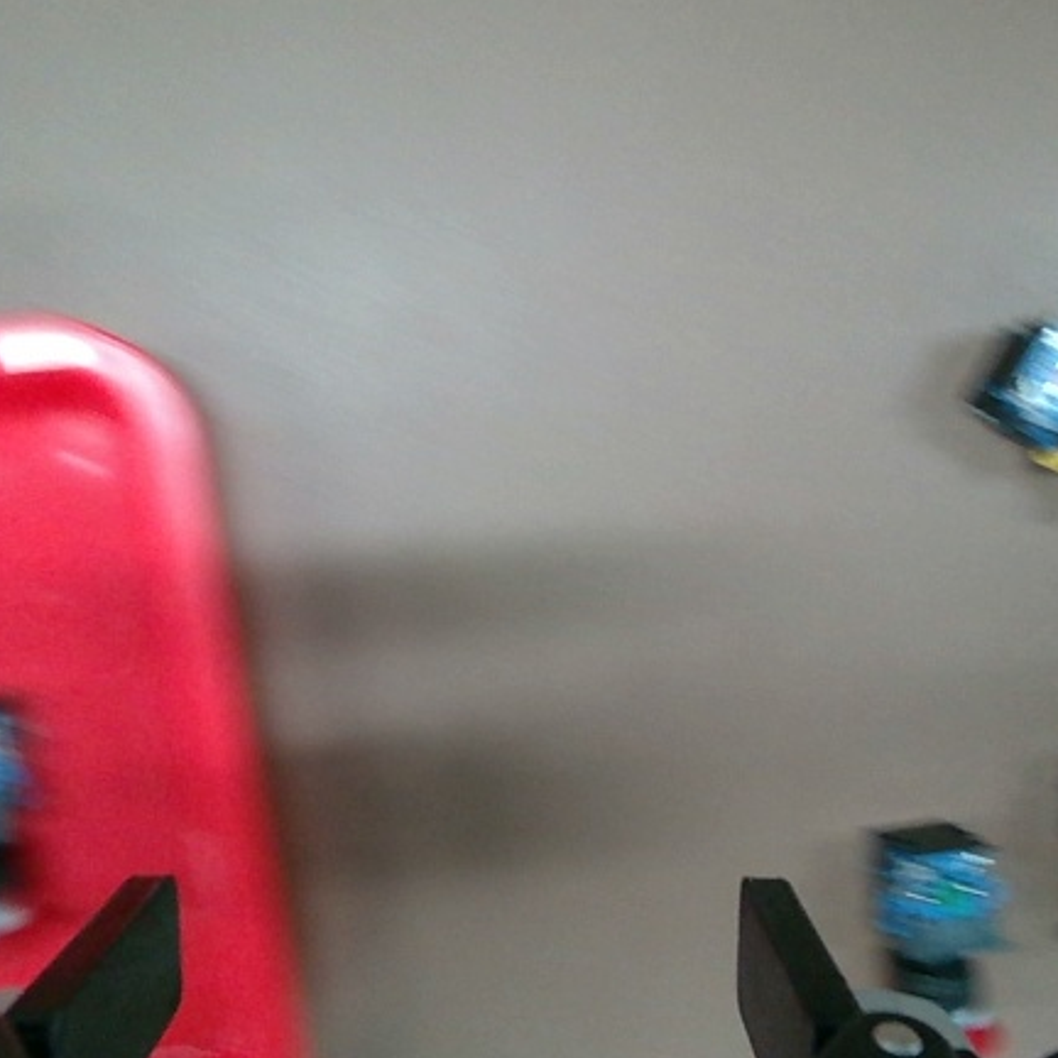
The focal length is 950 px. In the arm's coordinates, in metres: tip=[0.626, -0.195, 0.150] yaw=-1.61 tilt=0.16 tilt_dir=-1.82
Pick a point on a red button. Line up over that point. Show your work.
Red button: at (934, 904)
Where the gripper would land: (416, 669)
Offset right in the image ≈ 0.179 m
Offset up in the image ≈ -0.089 m
Image right, in the arm's axes = (cos(yaw), sin(yaw)) = (cos(-1.61), sin(-1.61)) = (-0.039, -0.999)
Image up, in the arm's axes = (-sin(yaw), cos(yaw)) = (0.999, -0.039)
Move = offset right * image right + offset up * image up = 0.179 * (-0.039, -0.999) + (-0.089) * (0.999, -0.039) = (-0.096, -0.175) m
New position = tip + move = (0.626, -0.195) + (-0.096, -0.175) = (0.530, -0.370) m
Distance to move = sqrt((-0.096)^2 + (-0.175)^2) = 0.200 m
Already lined up (within 0.02 m)? 0.200 >= 0.02, so no
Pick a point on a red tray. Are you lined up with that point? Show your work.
Red tray: at (47, 579)
Where the gripper would land: (416, 669)
Offset right in the image ≈ -0.115 m
Offset up in the image ≈ 0.037 m
Image right, in the arm's axes = (cos(yaw), sin(yaw)) = (cos(-1.61), sin(-1.61)) = (-0.039, -0.999)
Image up, in the arm's axes = (-sin(yaw), cos(yaw)) = (0.999, -0.039)
Move = offset right * image right + offset up * image up = -0.115 * (-0.039, -0.999) + 0.037 * (0.999, -0.039) = (0.041, 0.113) m
New position = tip + move = (0.626, -0.195) + (0.041, 0.113) = (0.667, -0.082) m
Distance to move = sqrt(0.041^2 + 0.113^2) = 0.120 m
Lined up (within 0.02 m)? 0.120 >= 0.02, so no
